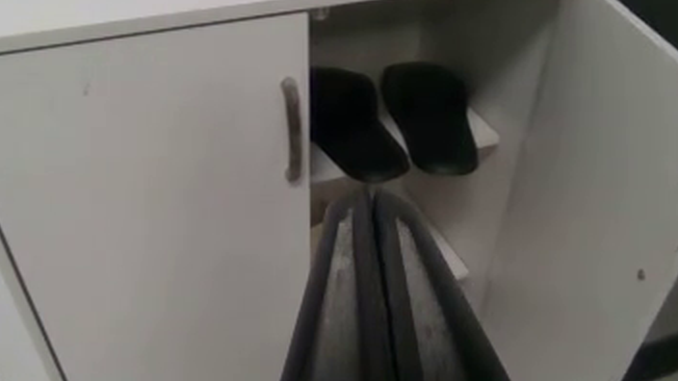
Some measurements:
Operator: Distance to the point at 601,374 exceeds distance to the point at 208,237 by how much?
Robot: 8.1 cm.
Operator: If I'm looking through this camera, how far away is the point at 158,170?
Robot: 43.3 cm.
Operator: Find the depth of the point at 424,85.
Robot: 68.8 cm.
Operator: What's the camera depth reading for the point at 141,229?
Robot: 45.5 cm.
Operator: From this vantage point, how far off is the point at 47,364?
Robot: 48.5 cm.
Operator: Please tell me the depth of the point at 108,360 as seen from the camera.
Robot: 51.8 cm.
